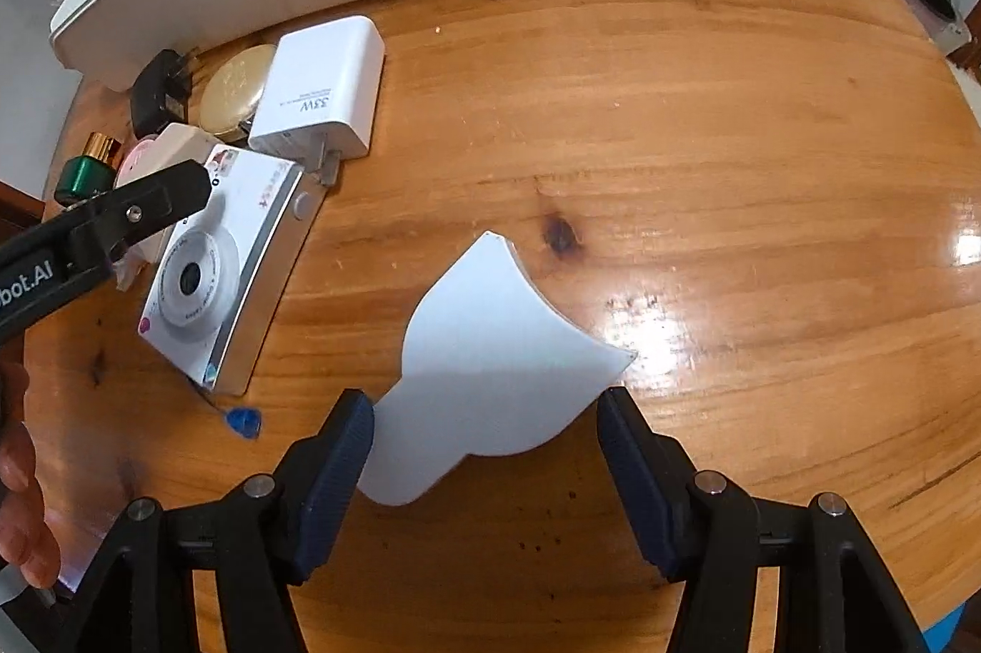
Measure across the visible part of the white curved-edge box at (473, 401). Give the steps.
Real size ≈ 4.8 cm
Edge pixels: (403, 338), (528, 450)
Apparent size = √((528 - 403)² + (450 - 338)²) = 168 px
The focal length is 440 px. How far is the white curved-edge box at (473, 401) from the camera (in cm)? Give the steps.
Distance = focal length · real size / apparent size = 440 · 4.8 / 168 = 12.6 cm
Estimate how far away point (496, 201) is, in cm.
15.1
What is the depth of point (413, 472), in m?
0.117
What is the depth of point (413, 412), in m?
0.120
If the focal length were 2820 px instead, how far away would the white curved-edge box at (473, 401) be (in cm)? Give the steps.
Distance = focal length · real size / apparent size = 2820 · 4.8 / 168 = 80.6 cm
